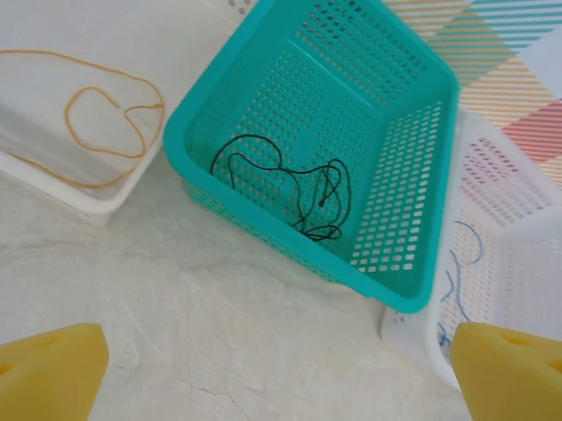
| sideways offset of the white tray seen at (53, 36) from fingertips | Left by 20.7 centimetres. |
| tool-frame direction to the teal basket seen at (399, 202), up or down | Down. |
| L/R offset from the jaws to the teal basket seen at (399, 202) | Right by 14.0 centimetres. |
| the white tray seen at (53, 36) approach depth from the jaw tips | 28.9 centimetres. |
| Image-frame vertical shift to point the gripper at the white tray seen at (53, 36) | Up. |
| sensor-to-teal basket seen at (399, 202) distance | 38.9 centimetres. |
